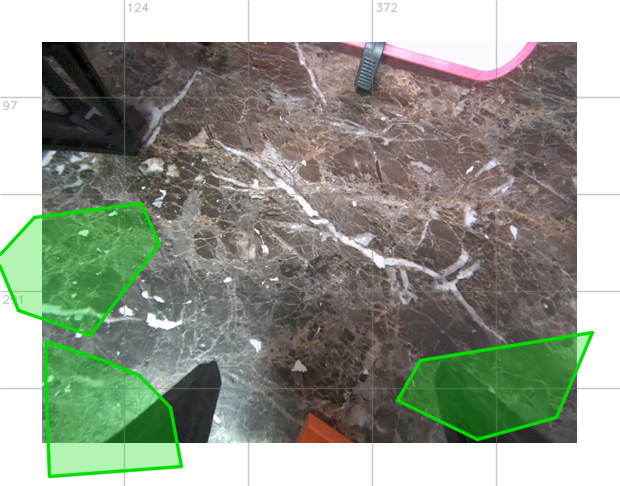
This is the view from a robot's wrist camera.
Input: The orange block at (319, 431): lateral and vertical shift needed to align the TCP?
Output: left 0.3 cm, down 4.0 cm
